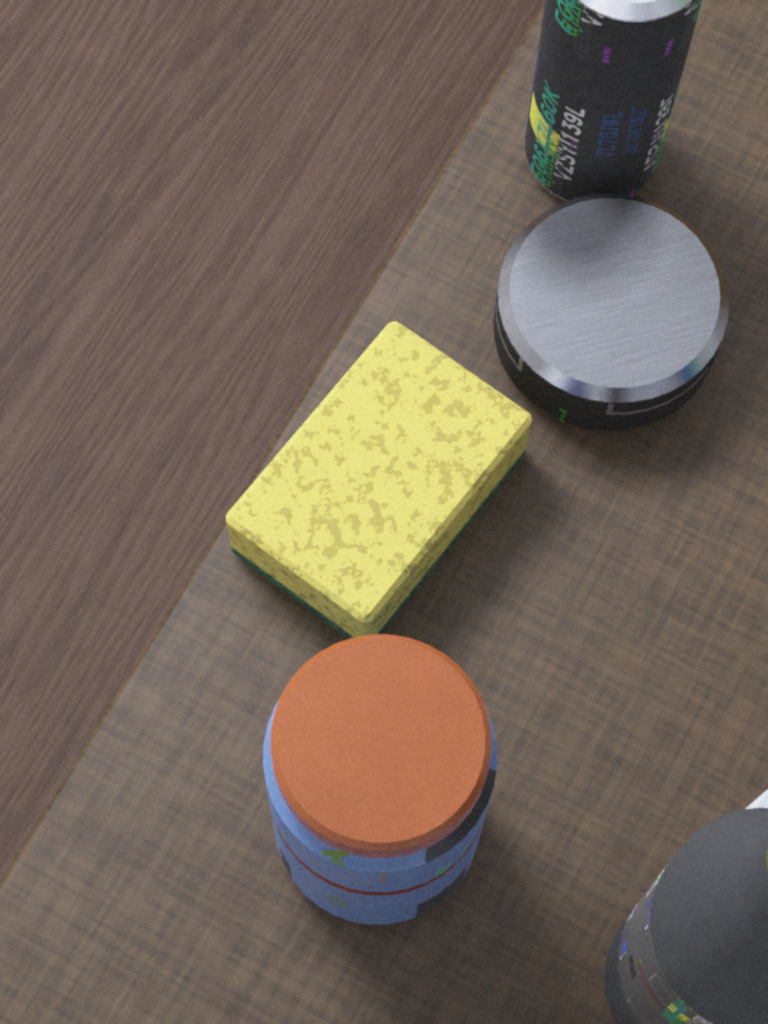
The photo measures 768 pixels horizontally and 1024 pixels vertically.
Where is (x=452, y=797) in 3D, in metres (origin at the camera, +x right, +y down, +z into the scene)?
(0.020, 0.083, 0.592)

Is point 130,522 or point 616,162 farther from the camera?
point 130,522

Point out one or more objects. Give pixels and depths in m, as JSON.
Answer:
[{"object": "sponge", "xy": [378, 483], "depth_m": 0.720}, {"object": "jar", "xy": [379, 777], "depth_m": 0.593}]

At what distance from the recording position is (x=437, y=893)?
672 millimetres

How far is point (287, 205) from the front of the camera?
4.995ft

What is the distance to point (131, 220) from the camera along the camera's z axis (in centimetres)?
151.6

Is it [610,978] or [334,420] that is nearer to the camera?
[610,978]

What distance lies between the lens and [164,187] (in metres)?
1.526

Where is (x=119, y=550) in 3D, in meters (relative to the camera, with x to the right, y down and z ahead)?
(-0.184, 0.027, 1.426)

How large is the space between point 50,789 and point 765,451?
2.412 ft

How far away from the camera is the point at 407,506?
717mm

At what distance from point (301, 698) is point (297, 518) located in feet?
0.412

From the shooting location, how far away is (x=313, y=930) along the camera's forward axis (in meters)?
0.700

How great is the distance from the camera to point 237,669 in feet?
2.400

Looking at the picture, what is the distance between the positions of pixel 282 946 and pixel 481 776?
14.0 cm

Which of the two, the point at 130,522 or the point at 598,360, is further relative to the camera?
the point at 130,522

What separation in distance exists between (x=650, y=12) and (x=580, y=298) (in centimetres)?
11.3

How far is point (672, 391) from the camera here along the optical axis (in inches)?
29.08
